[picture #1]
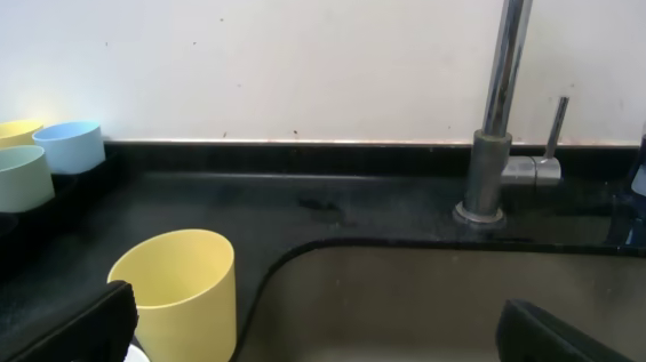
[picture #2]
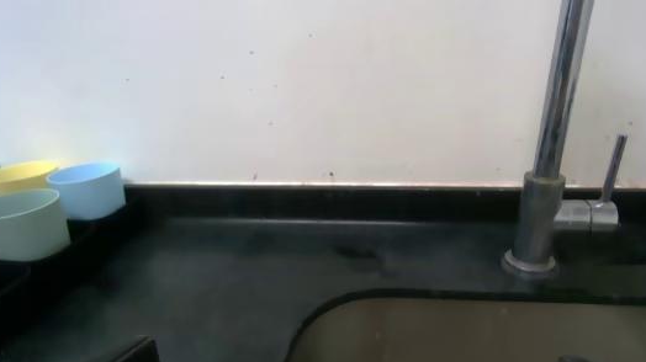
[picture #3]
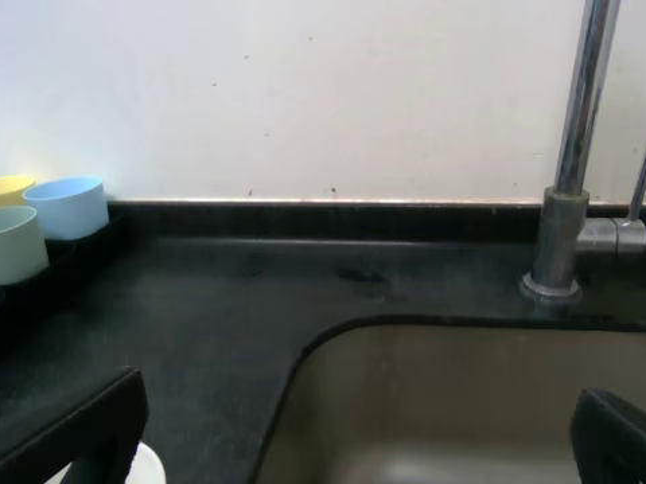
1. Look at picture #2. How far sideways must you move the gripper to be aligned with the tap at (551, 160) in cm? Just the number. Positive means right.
+17
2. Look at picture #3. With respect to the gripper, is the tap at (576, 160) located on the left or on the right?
right
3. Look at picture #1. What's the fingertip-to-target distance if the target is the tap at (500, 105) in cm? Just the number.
37
